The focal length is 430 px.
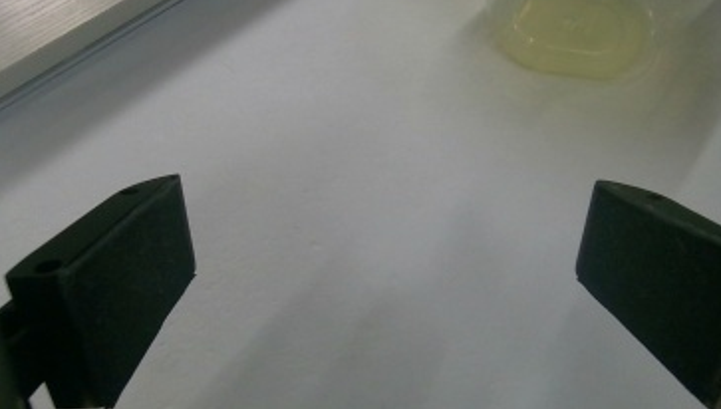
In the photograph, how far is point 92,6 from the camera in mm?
191

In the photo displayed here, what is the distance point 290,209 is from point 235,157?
33 millimetres

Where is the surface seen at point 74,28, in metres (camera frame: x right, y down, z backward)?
(-0.124, -0.076, -0.184)

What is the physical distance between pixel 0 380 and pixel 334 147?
128 millimetres

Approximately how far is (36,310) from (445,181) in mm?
126

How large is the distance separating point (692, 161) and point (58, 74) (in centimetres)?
26.2

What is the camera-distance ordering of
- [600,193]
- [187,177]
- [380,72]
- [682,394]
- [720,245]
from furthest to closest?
[380,72]
[187,177]
[682,394]
[600,193]
[720,245]

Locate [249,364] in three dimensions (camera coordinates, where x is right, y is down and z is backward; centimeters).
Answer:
(-3.3, 4.7, -12.6)

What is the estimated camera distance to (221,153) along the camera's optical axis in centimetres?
16.6

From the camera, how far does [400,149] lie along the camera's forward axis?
0.543 feet

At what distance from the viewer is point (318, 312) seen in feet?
0.44

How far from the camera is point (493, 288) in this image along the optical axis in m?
0.14

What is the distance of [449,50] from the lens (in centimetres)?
19.3

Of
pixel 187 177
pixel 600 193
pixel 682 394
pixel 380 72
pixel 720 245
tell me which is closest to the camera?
pixel 720 245

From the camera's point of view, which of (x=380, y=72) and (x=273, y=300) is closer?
(x=273, y=300)

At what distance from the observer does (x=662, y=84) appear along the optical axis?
18.1 centimetres

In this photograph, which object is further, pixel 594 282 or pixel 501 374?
pixel 501 374

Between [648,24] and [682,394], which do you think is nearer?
[682,394]

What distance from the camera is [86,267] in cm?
6.6

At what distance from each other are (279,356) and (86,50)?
164mm

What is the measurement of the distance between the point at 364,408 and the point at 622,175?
123 millimetres

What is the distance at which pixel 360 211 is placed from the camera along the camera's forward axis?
0.498 feet

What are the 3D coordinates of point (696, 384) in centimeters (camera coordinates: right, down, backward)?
(5.2, 2.8, -6.7)
